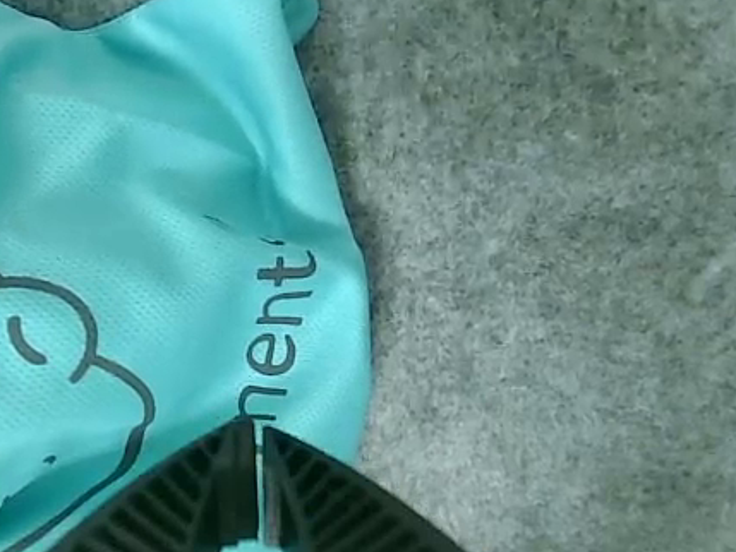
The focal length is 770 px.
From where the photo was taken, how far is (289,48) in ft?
0.615

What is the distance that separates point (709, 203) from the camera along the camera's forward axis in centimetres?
23.0

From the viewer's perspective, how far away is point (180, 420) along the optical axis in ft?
0.584

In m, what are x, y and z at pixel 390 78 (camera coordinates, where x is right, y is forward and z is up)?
(0.006, 0.219, 0.055)

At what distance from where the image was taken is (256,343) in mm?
187

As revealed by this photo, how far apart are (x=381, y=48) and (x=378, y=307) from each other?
0.240 ft

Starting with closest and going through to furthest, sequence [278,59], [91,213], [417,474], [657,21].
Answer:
[91,213] < [278,59] < [657,21] < [417,474]

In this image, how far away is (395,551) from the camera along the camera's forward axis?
0.098 meters

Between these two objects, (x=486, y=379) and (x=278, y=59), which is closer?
(x=278, y=59)

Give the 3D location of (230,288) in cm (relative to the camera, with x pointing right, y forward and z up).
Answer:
(-3.2, 17.9, -0.3)

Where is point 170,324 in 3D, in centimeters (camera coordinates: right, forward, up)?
(-4.4, 16.8, -1.1)

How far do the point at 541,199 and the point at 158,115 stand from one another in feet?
0.360

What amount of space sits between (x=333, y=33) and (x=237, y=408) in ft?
0.346

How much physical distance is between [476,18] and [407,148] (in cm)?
3.8

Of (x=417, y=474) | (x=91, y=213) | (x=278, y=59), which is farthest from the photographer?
(x=417, y=474)

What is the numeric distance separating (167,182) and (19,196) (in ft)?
0.116

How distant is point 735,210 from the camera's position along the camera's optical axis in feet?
0.758

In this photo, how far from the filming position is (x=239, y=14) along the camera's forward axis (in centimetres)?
18.1

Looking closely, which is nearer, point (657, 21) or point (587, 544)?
point (657, 21)

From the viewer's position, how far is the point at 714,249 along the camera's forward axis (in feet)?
0.764

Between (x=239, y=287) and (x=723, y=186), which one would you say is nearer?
(x=239, y=287)

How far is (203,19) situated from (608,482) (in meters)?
0.180

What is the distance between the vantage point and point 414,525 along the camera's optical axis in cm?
10.3
